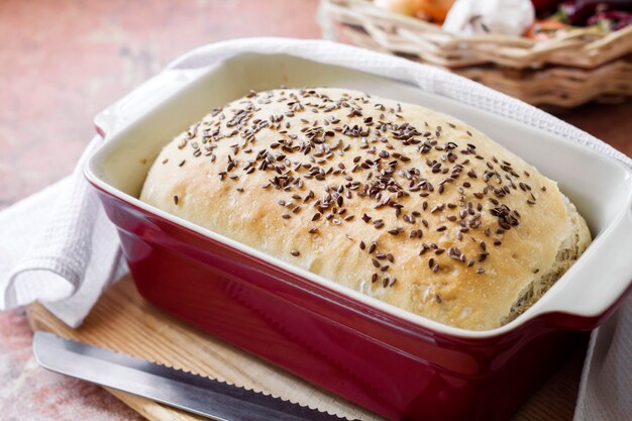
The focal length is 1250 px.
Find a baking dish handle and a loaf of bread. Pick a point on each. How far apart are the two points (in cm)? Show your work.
Baking dish handle: at (142, 100), depth ≈ 70.4 cm
Loaf of bread: at (377, 200), depth ≈ 58.1 cm
Offset in the image plane ≈ 13.8 cm
Depth offset = 70.4 − 58.1 = 12.3 cm
Distance = √(offset in the image plane² + depth offset²) = √(13.8² + 12.3²) = 18.5 cm
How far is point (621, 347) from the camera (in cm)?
59.0
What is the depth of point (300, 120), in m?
0.632
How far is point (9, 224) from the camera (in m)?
0.723
